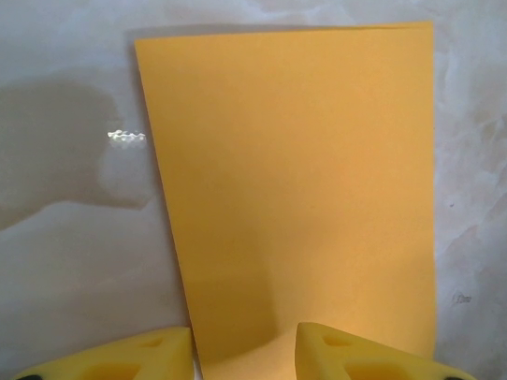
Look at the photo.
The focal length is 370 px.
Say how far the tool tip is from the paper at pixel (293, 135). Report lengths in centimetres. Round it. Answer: 5 cm.
